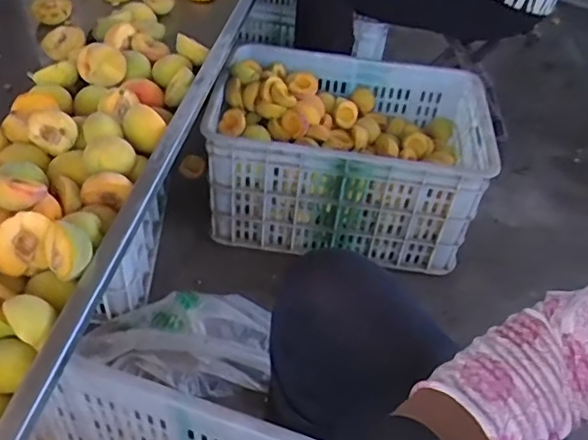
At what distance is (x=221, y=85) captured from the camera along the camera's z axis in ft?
3.674

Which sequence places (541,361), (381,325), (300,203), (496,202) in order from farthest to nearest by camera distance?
(496,202) → (300,203) → (381,325) → (541,361)

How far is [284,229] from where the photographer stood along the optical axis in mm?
1150

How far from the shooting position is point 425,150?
4.012 feet

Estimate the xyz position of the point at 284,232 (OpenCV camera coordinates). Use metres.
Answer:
(-0.019, 0.026, 1.157)

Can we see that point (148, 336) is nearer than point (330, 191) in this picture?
Yes

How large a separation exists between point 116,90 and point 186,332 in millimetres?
399

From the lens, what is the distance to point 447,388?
0.345 metres

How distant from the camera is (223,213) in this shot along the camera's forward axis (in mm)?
1154

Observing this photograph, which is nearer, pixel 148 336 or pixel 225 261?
pixel 148 336

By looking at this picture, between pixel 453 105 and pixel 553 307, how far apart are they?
90.9 centimetres

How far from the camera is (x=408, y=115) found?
52.42 inches

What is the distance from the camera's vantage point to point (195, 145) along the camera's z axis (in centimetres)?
125.7

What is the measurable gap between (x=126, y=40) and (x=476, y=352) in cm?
75.4

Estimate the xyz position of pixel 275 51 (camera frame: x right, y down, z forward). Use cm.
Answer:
(-4.3, -38.8, 130.0)

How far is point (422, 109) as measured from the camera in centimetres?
128.4

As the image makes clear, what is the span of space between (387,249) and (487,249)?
285mm

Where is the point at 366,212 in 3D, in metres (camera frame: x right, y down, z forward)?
(0.140, -0.015, 1.092)

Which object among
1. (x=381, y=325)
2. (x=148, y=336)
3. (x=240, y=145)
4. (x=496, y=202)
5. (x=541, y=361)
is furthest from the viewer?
(x=496, y=202)

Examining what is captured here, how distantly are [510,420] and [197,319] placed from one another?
0.662 m

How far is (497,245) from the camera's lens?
131.4 centimetres

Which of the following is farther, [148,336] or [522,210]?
[522,210]

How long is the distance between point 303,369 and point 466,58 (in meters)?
1.373
